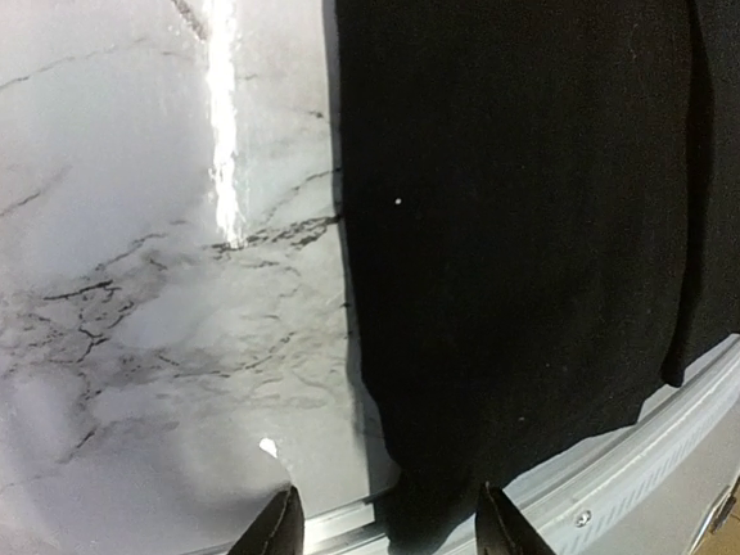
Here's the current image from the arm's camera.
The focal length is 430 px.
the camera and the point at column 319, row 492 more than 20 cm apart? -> no
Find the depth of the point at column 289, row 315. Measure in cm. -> Roughly 8.4 cm.
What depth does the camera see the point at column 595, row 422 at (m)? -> The camera is 0.150 m from the point at column 595, row 422.
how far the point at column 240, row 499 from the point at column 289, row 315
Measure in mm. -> Approximately 46 mm.
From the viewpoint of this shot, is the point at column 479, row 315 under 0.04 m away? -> no
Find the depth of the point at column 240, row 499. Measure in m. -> I'd estimate 0.088 m.
